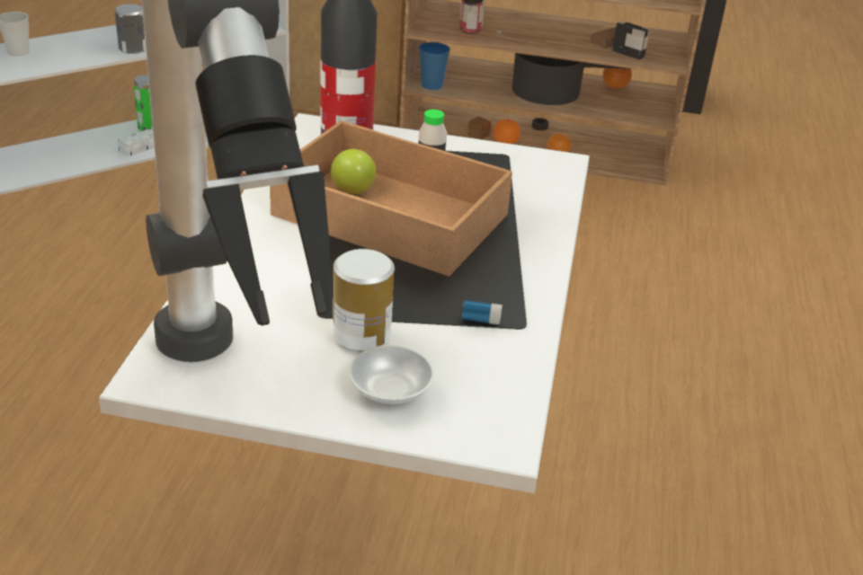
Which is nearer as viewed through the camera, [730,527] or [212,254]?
[212,254]

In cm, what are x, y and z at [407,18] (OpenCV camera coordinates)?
(-6.4, -72.5, 288.8)

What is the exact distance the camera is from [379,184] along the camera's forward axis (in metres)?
1.69

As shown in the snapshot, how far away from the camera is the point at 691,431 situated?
2.17m

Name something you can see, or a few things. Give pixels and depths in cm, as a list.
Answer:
- battery (482, 312): 139.9 cm
- bowl (391, 374): 131.4 cm

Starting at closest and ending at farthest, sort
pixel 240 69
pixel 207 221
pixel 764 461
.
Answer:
pixel 240 69, pixel 207 221, pixel 764 461

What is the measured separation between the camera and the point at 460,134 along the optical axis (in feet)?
10.43

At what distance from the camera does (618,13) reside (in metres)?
4.12

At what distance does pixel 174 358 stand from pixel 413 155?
544 millimetres

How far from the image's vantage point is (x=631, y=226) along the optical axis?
281.8 centimetres

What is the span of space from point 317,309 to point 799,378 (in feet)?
5.66

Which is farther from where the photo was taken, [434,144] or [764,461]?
[764,461]

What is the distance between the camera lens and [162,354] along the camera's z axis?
1324 millimetres

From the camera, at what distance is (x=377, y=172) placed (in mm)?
1719

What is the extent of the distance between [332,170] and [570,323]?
0.97 metres

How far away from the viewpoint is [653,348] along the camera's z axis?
2.39 metres

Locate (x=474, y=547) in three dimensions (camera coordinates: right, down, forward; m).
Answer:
(0.075, 0.457, 1.883)

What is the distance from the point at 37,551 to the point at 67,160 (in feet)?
4.53
